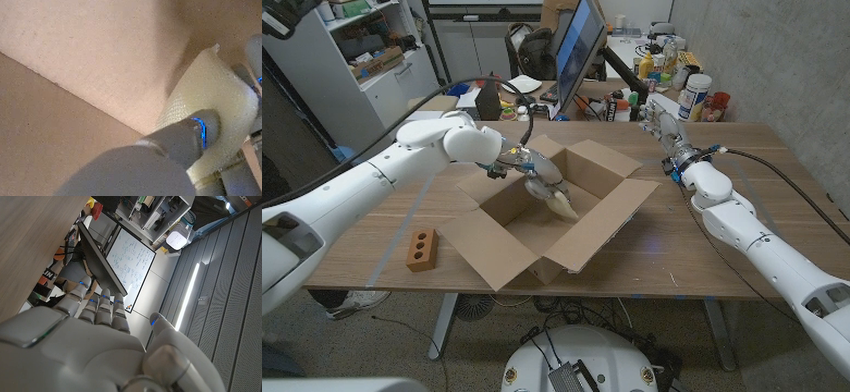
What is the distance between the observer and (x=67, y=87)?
0.260m

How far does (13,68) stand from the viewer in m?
0.243

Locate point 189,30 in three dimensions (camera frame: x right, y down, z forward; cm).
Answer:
(5.0, -5.0, 20.8)

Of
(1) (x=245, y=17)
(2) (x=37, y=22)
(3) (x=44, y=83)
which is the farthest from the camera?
(3) (x=44, y=83)

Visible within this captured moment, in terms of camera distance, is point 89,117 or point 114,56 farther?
point 89,117

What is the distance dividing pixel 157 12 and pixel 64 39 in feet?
0.258

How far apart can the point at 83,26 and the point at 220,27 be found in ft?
0.357

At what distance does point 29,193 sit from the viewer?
18.6 centimetres

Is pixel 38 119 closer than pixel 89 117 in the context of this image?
Yes

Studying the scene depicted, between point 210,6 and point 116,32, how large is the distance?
0.077 metres

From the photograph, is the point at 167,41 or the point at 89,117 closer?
the point at 167,41

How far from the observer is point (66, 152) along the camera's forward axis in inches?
8.71

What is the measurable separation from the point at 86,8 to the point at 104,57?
3.8cm

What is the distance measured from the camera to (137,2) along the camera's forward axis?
20.2cm

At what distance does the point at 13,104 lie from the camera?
22.2 centimetres

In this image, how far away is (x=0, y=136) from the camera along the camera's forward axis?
0.200 metres

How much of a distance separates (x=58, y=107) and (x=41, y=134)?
0.107 feet

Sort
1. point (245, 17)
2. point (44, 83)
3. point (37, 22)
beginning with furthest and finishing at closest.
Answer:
point (44, 83) > point (37, 22) > point (245, 17)

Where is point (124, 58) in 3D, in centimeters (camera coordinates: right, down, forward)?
(-0.3, -3.0, 23.3)

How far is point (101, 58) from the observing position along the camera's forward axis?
0.236m

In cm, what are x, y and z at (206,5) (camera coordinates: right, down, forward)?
(6.0, -6.5, 19.5)

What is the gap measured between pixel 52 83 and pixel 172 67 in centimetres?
11.1

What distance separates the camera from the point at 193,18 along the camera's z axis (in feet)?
0.665
